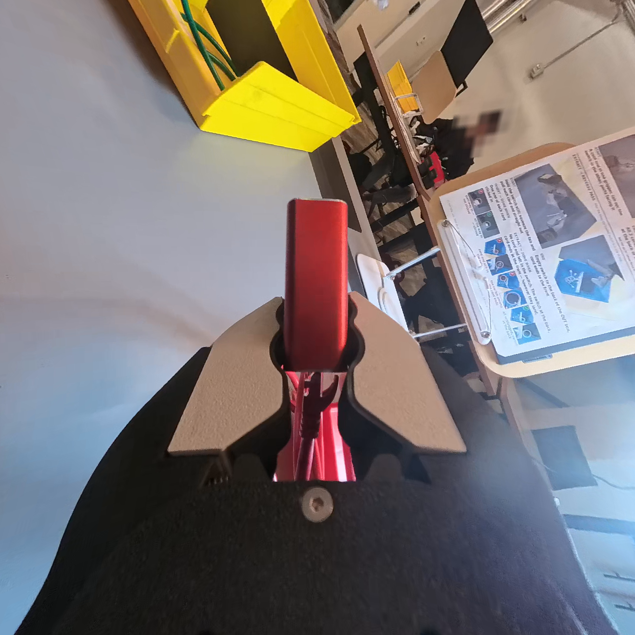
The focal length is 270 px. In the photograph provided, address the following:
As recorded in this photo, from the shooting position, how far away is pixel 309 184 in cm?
46.1

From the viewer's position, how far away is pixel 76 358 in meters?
0.157

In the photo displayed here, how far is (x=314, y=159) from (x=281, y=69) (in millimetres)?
168

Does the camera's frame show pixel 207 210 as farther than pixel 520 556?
Yes

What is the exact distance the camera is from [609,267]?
0.390m

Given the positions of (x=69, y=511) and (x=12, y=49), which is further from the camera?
(x=12, y=49)

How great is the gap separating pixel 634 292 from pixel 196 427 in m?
0.580

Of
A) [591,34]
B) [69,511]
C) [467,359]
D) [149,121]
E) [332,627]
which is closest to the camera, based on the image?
[332,627]

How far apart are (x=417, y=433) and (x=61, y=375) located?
0.188 m

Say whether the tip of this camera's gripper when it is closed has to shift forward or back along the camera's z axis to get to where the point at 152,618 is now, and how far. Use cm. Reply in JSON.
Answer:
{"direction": "back", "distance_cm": 10.7}

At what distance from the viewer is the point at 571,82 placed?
10.851ft

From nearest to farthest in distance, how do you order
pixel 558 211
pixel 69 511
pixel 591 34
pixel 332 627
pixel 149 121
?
pixel 332 627, pixel 69 511, pixel 149 121, pixel 558 211, pixel 591 34

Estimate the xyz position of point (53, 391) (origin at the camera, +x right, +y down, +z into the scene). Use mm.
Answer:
(-144, 40, 145)

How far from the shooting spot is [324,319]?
95mm

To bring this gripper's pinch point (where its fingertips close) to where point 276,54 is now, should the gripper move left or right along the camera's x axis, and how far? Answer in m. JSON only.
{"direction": "left", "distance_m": 0.053}

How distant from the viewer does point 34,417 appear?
0.137m

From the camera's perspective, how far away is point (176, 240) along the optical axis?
0.759ft

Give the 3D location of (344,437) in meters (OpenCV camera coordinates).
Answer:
(0.008, 0.035, 0.077)

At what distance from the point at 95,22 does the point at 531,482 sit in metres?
0.420

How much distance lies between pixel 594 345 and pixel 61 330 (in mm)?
600

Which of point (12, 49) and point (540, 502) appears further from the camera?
point (12, 49)

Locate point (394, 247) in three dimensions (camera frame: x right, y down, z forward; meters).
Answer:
(0.593, -0.539, 2.054)

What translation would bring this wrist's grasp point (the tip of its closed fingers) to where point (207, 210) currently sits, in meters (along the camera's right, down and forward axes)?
(-0.110, -0.099, 0.125)

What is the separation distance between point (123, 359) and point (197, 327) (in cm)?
5.8

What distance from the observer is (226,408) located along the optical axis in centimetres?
7.2

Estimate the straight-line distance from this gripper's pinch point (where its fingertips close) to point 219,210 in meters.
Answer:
0.201

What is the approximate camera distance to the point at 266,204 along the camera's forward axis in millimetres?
348
